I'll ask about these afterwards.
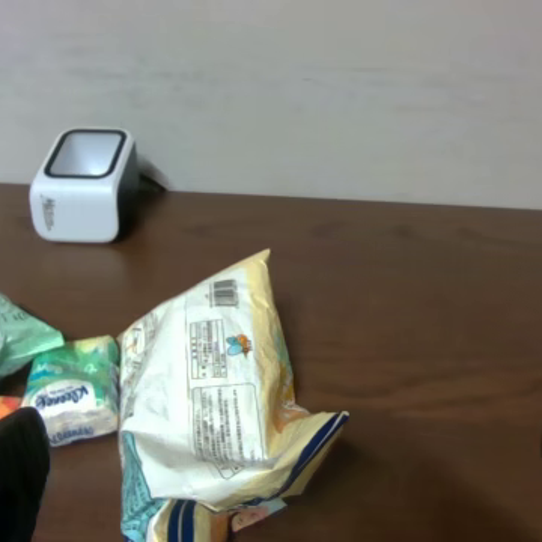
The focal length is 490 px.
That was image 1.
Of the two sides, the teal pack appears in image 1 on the left.
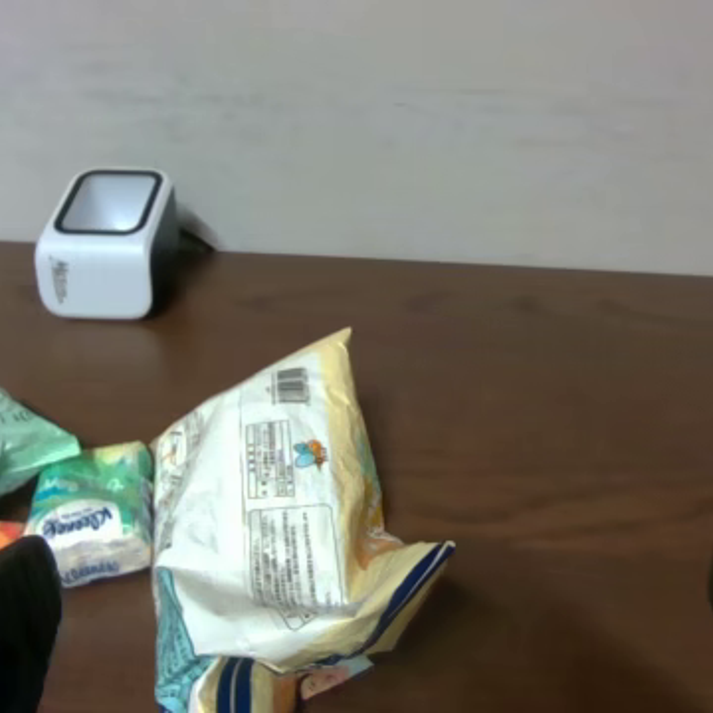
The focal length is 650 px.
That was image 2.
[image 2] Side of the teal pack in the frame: left.
